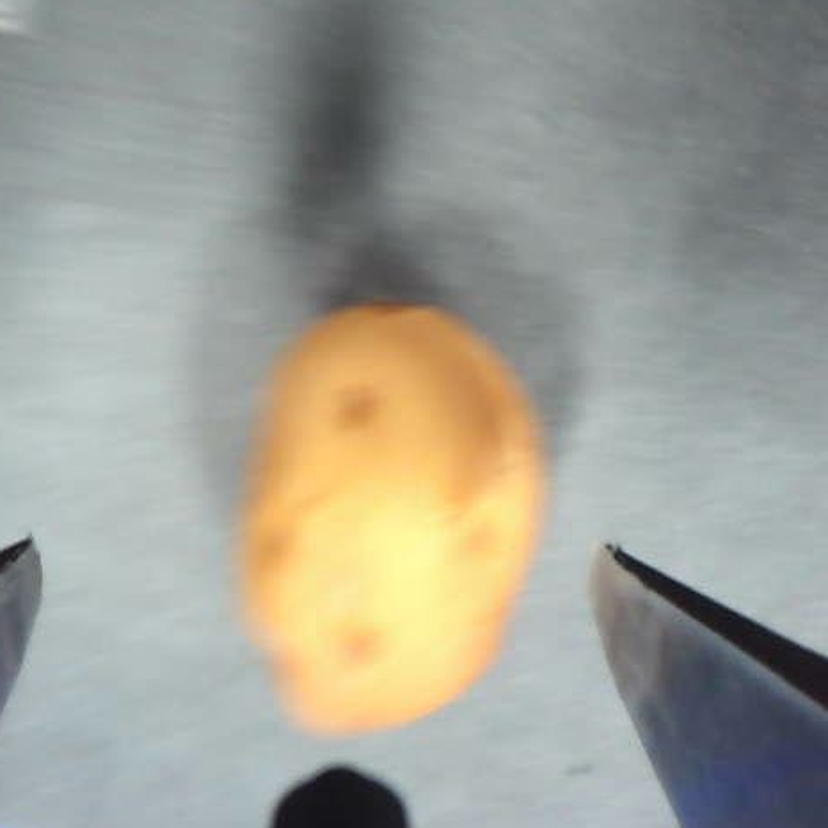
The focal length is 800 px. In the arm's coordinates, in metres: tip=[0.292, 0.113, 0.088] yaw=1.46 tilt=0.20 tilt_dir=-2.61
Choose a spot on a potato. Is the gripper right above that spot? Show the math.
Potato: at (393, 509)
Where the gripper would land: (345, 508)
Error right in the image ≈ 0.009 m
Error up in the image ≈ 0.000 m
Image right, in the arm's axes = (cos(yaw), sin(yaw)) = (cos(1.46), sin(1.46)) = (0.111, 0.994)
Image up, in the arm's axes = (-sin(yaw), cos(yaw)) = (-0.994, 0.111)
Move = error right × image right + error up × image up = 0.009 × (0.111, 0.994) + 0.000 × (-0.994, 0.111) = (0.001, 0.009) m
Goal = tip + move = (0.292, 0.113) + (0.001, 0.009) = (0.293, 0.122) m
Length of the move = √(0.001² + 0.009²) = 0.009 m
Lined up (within 0.02 m)? 0.009 < 0.02, so yes
